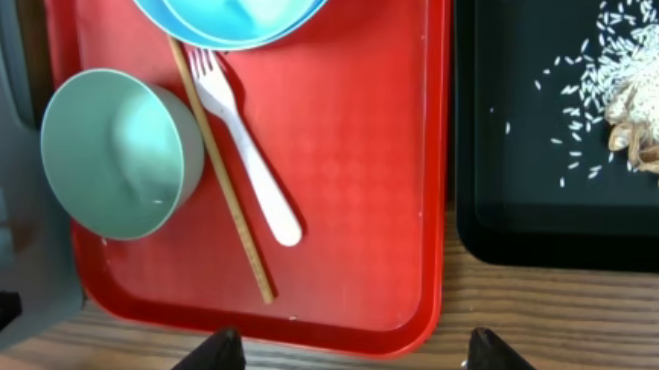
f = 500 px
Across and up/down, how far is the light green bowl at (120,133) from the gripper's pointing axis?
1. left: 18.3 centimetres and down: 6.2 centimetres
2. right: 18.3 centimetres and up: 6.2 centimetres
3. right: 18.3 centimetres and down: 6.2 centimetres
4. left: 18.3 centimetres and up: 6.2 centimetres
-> 1
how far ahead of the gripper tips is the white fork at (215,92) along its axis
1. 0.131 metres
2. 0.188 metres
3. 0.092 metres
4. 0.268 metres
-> 4
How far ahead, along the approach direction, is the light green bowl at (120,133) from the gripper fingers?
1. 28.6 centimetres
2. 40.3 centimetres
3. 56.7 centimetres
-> 1
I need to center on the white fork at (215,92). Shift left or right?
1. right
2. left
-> 2
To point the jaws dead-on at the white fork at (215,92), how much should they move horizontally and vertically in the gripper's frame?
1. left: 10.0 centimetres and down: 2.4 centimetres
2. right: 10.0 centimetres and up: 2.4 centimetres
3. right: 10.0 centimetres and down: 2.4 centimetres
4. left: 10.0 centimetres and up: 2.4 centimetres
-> 1
